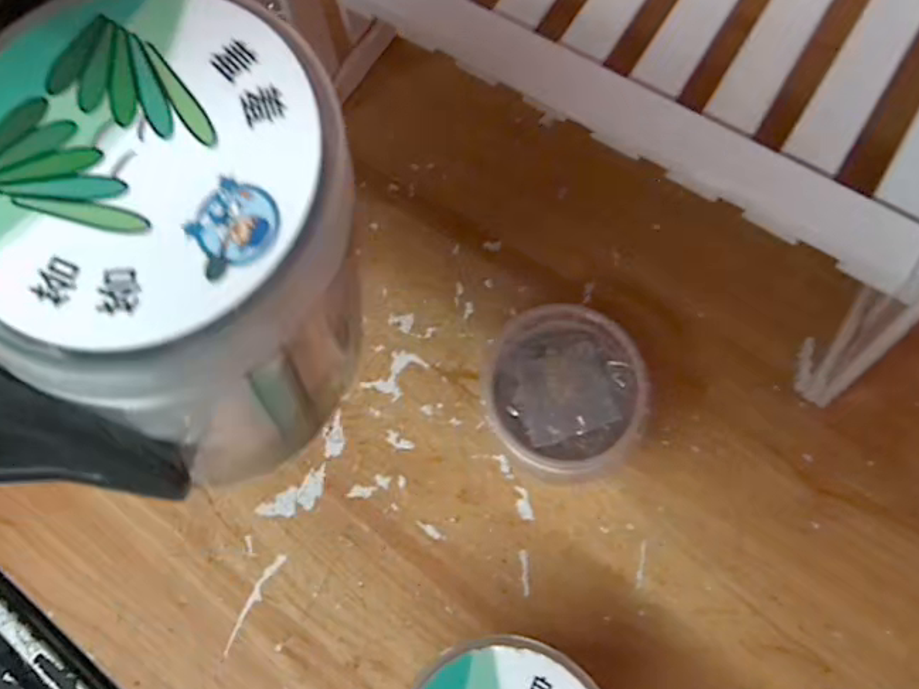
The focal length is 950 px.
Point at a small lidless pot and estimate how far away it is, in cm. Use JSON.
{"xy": [567, 389], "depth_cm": 39.8}
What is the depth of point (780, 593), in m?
0.41
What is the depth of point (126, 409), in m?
0.18
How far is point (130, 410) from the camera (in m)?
0.18
